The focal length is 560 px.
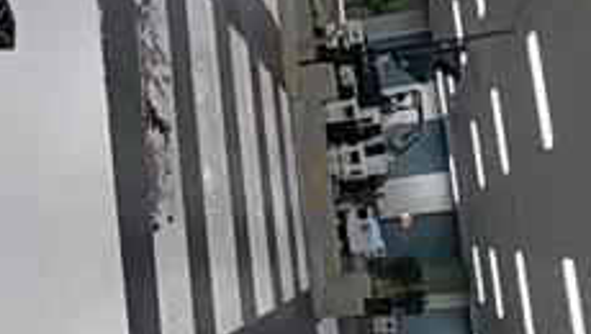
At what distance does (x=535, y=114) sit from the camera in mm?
6698

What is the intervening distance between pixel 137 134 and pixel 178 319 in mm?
903

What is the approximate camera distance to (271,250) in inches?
184.53

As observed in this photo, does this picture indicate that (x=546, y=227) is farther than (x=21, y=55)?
Yes

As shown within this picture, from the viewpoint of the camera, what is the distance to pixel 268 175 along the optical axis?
500.7cm

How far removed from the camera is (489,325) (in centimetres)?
1172.4

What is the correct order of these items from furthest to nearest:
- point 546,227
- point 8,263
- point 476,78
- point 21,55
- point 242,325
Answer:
point 476,78, point 546,227, point 242,325, point 21,55, point 8,263

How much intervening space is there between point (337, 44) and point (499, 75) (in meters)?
2.37

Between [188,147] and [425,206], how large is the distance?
39.872 ft

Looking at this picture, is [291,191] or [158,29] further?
[291,191]

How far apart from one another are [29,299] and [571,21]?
5.66 metres

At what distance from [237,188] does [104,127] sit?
131.75 inches

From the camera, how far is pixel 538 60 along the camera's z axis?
6339 millimetres

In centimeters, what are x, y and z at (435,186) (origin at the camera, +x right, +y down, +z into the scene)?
(343.8, 50.4, 1457.3)

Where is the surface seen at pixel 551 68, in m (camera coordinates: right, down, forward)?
(2.499, -0.973, 5.947)

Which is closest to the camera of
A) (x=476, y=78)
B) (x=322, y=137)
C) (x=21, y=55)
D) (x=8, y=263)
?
(x=8, y=263)

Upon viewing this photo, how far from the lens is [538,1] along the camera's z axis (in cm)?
615.5

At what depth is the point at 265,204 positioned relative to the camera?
4777mm

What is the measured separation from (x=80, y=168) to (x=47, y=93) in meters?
0.08

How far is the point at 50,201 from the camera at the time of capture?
468mm

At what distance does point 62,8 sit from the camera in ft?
1.76

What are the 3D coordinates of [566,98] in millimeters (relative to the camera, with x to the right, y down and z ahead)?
(2515, -631, 5643)

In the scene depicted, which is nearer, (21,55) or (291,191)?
(21,55)
